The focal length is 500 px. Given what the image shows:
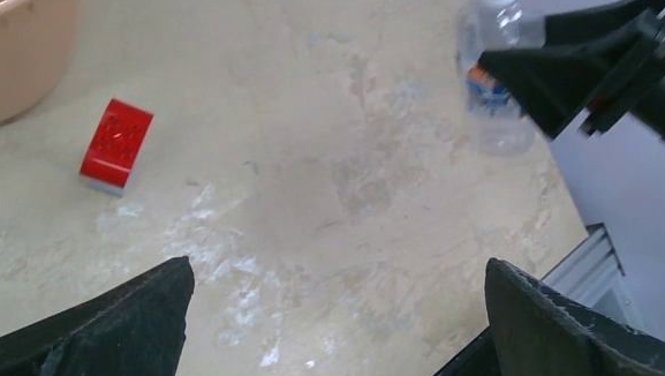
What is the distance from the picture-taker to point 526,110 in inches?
13.69

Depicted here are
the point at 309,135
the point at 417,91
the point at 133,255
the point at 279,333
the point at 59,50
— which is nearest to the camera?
the point at 59,50

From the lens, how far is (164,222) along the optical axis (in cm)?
51.8

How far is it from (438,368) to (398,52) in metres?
0.430

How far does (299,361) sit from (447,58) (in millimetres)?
476

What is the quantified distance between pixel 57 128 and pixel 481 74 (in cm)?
39.7

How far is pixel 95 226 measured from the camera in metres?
0.490

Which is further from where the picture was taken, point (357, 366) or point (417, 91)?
point (417, 91)

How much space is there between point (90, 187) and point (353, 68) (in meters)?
0.345

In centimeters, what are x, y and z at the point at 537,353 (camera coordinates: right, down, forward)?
(4.4, 3.5, 10.2)

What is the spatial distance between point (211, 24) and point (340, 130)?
0.196 metres

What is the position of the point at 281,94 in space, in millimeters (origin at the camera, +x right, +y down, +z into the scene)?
(-60, -113, 602)

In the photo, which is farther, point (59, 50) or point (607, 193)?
point (607, 193)

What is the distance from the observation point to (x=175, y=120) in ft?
1.774

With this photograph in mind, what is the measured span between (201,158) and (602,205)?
65.0 centimetres

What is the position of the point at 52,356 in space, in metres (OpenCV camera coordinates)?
(-0.045, 0.027, 0.082)

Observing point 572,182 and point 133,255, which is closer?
point 133,255

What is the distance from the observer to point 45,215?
0.473m

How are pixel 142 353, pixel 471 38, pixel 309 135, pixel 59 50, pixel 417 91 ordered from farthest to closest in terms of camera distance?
pixel 417 91
pixel 309 135
pixel 59 50
pixel 471 38
pixel 142 353

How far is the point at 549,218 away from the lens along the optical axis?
2.520ft

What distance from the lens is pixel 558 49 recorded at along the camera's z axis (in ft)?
1.028

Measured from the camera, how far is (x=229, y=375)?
0.519 metres

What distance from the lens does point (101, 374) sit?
0.097 meters
